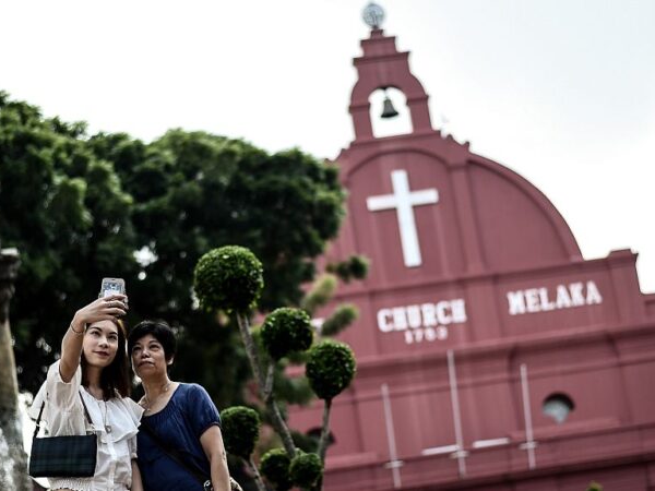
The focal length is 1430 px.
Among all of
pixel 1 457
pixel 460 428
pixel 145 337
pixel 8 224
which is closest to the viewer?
pixel 145 337

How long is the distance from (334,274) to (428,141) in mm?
4782

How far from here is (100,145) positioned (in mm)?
19798

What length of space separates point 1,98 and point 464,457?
11.2 m

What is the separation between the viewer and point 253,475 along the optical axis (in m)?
9.44

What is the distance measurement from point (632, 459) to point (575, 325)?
258cm

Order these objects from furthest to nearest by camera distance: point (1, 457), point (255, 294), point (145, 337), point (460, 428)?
point (460, 428), point (1, 457), point (255, 294), point (145, 337)

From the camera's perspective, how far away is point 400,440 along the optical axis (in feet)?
83.7

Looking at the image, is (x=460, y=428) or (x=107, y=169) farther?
(x=460, y=428)

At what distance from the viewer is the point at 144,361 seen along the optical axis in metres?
4.34

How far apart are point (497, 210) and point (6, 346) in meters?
15.7

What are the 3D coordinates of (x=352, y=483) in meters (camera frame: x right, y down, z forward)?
(0.43, 4.16, 24.94)

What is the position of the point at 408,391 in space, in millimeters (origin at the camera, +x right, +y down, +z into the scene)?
(1459, 2615, 25704)

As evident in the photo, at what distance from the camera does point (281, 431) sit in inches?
398

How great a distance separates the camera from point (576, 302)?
26.1m

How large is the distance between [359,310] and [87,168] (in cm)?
890

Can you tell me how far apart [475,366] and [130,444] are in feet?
72.1

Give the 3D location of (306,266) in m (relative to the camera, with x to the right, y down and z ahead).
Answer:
(-0.29, 0.29, 19.51)

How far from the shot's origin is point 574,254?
2619 cm

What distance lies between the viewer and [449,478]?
2518cm

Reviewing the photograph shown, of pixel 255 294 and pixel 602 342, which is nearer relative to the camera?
pixel 255 294

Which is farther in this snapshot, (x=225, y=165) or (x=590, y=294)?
(x=590, y=294)

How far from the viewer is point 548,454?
2535 cm
